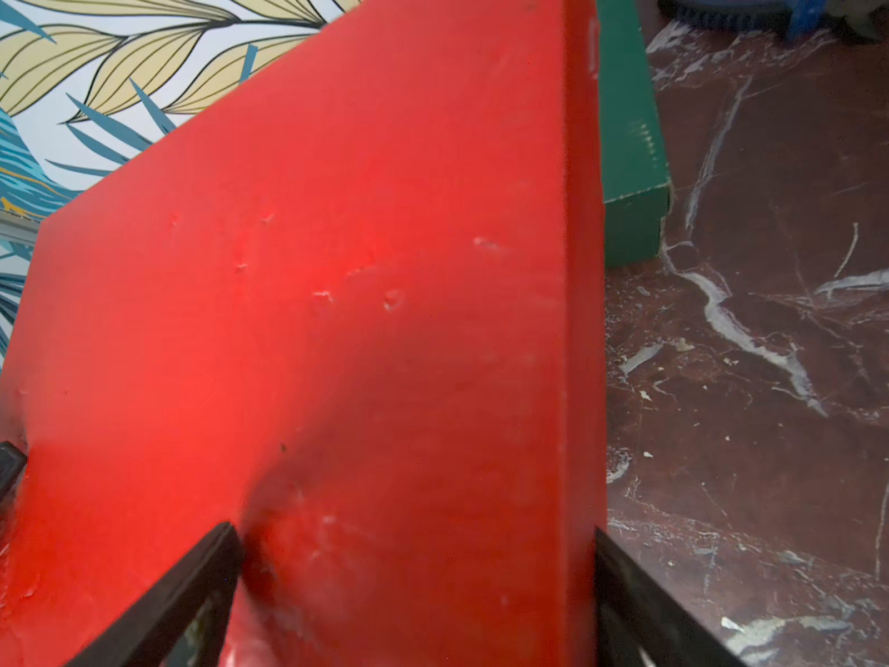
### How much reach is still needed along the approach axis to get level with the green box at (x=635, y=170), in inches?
6.4

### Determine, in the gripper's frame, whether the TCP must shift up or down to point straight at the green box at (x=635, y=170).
up

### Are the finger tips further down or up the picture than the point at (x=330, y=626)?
up

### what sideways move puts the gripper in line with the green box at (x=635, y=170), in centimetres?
right by 12.8

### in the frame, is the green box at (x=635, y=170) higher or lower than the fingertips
higher

